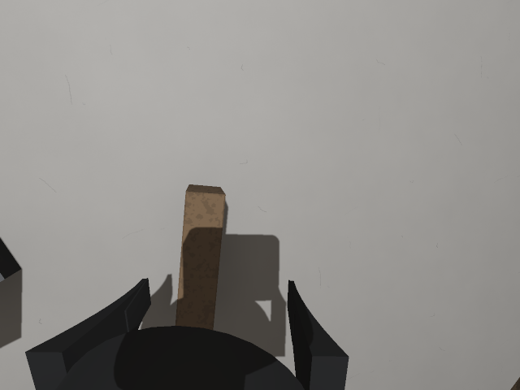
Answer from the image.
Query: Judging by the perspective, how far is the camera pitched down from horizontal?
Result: approx. 76°
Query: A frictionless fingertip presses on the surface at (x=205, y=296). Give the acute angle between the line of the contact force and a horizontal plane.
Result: approx. 90°
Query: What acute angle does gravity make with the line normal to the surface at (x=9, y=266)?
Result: approx. 90°
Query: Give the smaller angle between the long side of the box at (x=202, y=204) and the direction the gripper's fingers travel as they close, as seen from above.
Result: approx. 85°
